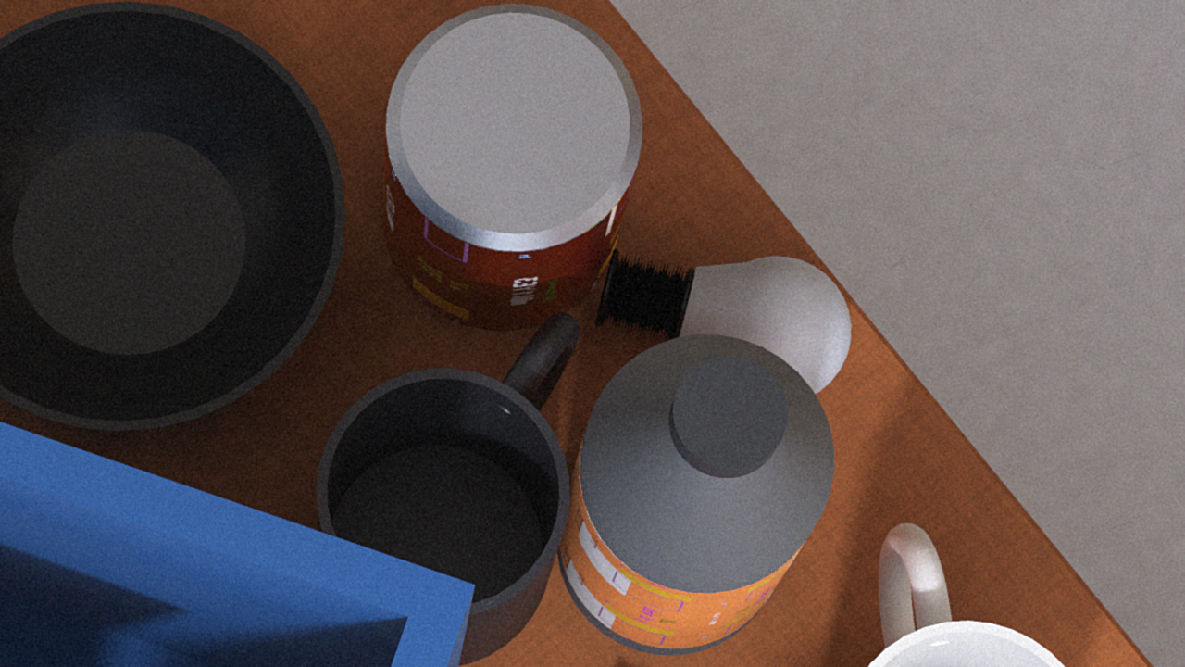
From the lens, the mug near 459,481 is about 1.21m away.
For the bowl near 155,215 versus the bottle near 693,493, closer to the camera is the bottle.
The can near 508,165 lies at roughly 1.13m from the camera.
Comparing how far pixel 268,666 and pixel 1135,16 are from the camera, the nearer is pixel 268,666.
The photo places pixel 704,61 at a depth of 1.95m.
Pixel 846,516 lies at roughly 1.22m from the camera.
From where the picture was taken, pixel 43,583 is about 1.15m away.
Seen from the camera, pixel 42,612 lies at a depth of 1.20m.
